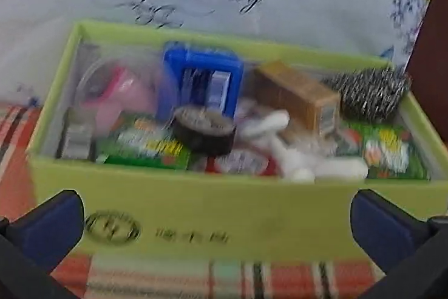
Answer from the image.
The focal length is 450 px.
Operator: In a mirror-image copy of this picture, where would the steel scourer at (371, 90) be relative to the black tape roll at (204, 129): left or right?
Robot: left
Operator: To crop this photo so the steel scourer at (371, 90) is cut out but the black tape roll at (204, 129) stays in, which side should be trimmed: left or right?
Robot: right
